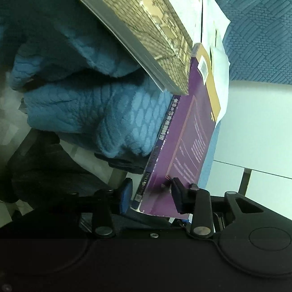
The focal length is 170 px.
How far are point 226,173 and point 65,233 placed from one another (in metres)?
0.53

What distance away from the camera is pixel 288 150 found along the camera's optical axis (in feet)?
1.34

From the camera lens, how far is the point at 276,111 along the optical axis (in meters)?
0.46

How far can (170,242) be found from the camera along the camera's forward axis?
55mm

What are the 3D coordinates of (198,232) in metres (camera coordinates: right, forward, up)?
(0.021, 0.060, -0.035)

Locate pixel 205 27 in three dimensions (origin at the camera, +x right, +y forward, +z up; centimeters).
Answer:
(7.6, 17.3, 15.5)

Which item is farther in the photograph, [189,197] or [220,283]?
[189,197]

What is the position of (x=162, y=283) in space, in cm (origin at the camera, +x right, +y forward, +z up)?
(0.4, 3.7, -4.0)

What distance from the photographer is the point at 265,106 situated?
479 mm

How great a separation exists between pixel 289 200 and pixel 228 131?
1.044 ft

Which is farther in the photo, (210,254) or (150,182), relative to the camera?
(150,182)

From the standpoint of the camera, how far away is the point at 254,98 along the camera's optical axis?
0.51m

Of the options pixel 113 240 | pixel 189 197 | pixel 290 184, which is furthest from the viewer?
pixel 290 184

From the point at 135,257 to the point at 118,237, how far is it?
0.01 m

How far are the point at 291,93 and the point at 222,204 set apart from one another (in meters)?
0.64

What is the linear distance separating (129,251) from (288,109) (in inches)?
25.86

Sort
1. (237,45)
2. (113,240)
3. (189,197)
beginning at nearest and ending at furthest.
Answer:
(113,240) < (189,197) < (237,45)

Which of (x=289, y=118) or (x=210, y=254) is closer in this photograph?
(x=210, y=254)

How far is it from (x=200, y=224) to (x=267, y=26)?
0.40 metres

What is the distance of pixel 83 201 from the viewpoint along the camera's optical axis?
0.09 meters

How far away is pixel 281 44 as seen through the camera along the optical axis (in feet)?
0.77

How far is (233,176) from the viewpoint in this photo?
482 mm

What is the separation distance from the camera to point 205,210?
0.08 metres
